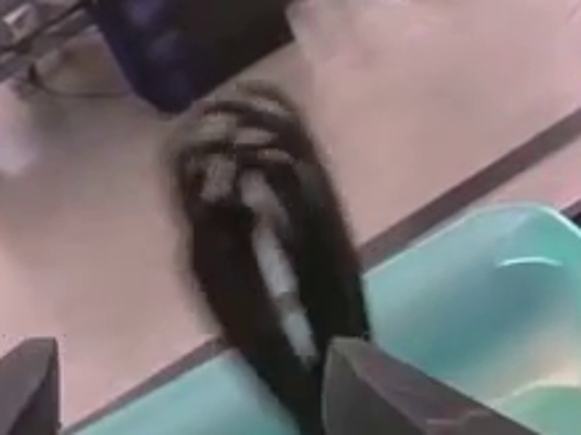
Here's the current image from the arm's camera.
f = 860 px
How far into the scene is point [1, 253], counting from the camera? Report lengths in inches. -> About 90.6 inches.
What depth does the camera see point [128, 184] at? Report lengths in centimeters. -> About 232.7 centimeters.
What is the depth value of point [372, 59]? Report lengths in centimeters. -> About 233.4 centimeters.
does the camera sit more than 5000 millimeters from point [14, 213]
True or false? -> False.
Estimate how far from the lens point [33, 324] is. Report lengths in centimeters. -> About 198.0 centimeters.
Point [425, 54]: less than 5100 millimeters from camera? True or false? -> True.
